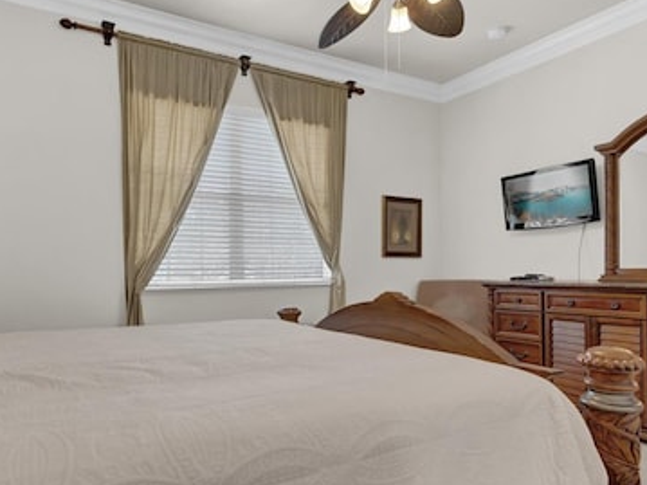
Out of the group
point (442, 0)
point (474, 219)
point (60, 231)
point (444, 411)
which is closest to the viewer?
point (444, 411)

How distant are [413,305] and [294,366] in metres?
0.66

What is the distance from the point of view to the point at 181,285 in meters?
3.43

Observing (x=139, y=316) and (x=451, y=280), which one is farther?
(x=451, y=280)

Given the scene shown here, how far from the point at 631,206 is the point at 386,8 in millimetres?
2167

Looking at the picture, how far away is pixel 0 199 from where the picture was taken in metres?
2.81

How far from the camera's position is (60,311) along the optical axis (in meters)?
2.96

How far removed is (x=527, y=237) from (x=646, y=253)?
0.95 metres

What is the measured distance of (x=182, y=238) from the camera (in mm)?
3493

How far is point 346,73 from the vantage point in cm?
437

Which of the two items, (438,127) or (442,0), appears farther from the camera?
(438,127)

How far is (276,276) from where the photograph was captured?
3.91 m

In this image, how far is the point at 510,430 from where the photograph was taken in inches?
43.9

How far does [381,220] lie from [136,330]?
2862 mm

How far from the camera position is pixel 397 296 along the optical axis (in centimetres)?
196

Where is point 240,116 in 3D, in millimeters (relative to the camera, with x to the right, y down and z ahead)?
(-679, -1001, 3794)

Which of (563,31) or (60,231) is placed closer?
(60,231)

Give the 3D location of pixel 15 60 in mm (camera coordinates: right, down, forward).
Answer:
(-1973, -1159, 2906)

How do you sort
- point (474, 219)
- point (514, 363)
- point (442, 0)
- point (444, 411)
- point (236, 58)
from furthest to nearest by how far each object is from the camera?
1. point (474, 219)
2. point (236, 58)
3. point (442, 0)
4. point (514, 363)
5. point (444, 411)

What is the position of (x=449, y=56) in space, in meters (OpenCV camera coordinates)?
(1.06, -1.59, 4.29)

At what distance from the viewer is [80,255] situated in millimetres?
3054

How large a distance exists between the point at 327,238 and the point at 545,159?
1898 millimetres

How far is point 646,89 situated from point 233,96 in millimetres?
2934
